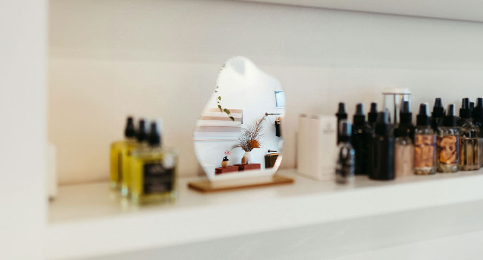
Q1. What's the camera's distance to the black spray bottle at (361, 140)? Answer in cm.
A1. The camera is 130.1 centimetres from the black spray bottle at (361, 140).

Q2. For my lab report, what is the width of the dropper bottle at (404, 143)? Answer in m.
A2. That'd be about 0.033 metres.

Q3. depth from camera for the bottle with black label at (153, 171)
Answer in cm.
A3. The bottle with black label at (153, 171) sits about 107.8 centimetres away.

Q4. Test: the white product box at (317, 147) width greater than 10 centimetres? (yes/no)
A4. no

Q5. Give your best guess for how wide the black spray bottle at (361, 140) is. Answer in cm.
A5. Around 3.4 centimetres, I'd say.

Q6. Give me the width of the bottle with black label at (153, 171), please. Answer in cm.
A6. 6.8 centimetres wide.

